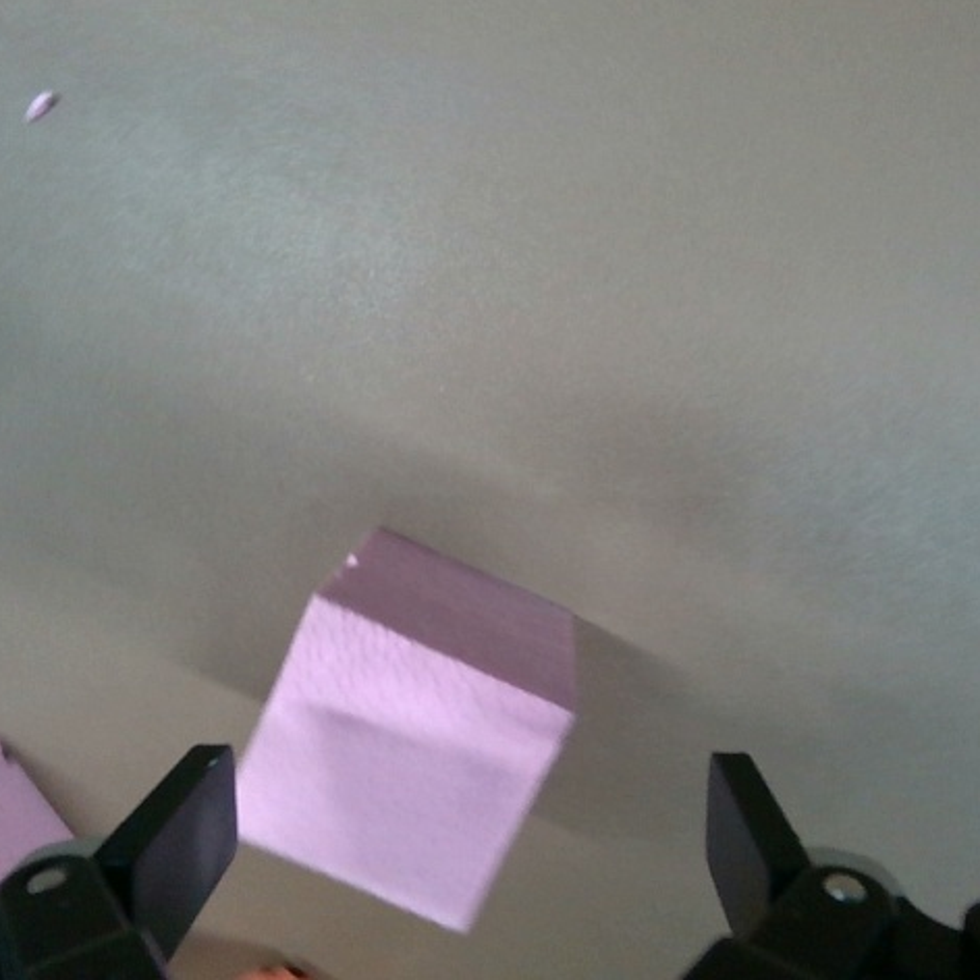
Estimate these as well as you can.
Along the approach axis only, how far from the fingertips to the loose pink block at [412, 756]?
Answer:
Close to 0.009 m.
Estimate the sideways and vertical offset of the loose pink block at [412, 756] from the gripper's line of sight.
Answer:
Shift it 0.014 m left and 0.004 m up.
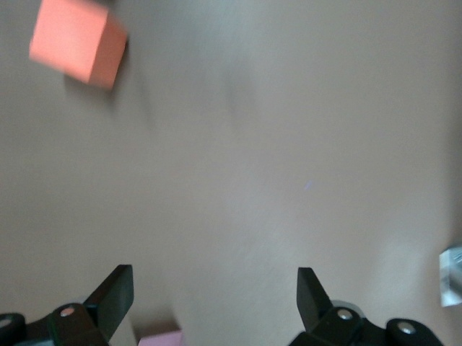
Along the approach axis only, how far from the fingertips to the loose orange block?
Answer:
Close to 0.115 m.
Estimate the sideways and vertical offset of the loose orange block from the gripper's line of sight.
Answer:
Shift it 0.136 m left and 0.175 m up.
